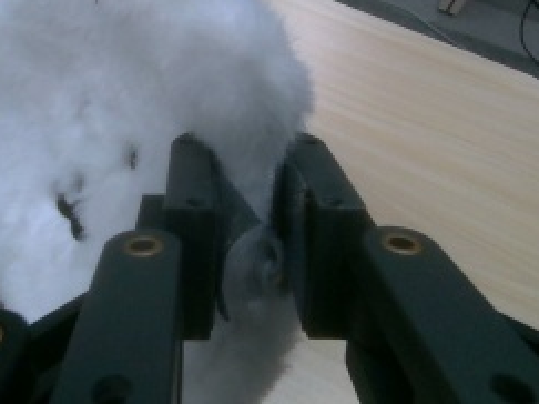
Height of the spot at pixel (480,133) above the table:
0.0 centimetres
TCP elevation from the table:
14.3 centimetres
